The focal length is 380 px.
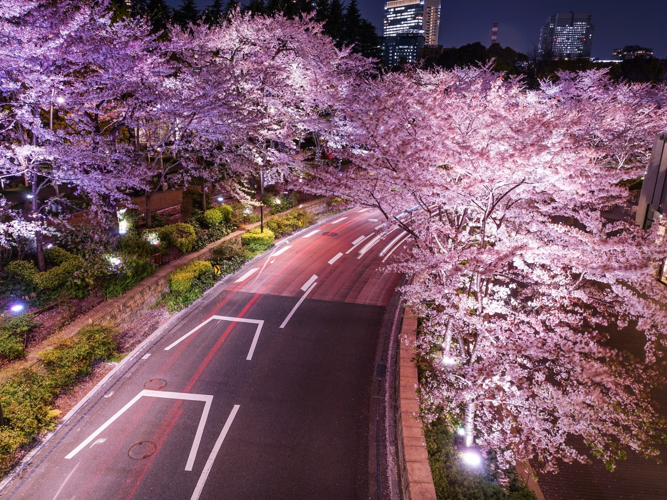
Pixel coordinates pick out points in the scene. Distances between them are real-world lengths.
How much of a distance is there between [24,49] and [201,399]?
1142 centimetres

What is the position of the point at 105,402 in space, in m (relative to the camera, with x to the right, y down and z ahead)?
(-6.25, 4.18, 10.25)

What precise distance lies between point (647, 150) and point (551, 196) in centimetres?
3659

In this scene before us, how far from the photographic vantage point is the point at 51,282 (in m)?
13.0

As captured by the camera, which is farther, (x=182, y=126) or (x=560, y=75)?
(x=560, y=75)

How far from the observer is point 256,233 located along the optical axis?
21.8m

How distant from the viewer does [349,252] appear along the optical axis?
22484 mm

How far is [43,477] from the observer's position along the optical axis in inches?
315

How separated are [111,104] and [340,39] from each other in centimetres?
3688

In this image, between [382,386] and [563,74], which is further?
[563,74]

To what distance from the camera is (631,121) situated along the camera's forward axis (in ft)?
96.1

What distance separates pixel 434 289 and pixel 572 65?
189ft

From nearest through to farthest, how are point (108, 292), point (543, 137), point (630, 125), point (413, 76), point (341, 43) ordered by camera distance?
1. point (543, 137)
2. point (108, 292)
3. point (630, 125)
4. point (413, 76)
5. point (341, 43)

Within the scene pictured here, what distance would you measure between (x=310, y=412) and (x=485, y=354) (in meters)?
5.00

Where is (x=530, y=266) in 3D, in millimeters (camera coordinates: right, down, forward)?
(6216, 514, 12157)

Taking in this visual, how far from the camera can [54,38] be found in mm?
11802

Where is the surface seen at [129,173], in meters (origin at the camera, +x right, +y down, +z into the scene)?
(-8.12, -3.03, 14.87)

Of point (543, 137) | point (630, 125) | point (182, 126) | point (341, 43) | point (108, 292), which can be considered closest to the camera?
point (543, 137)

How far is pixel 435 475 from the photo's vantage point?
7729 millimetres

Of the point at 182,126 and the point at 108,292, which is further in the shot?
the point at 182,126

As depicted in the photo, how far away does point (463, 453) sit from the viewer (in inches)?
333

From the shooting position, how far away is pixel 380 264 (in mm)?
20757

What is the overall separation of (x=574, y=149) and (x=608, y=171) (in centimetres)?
320
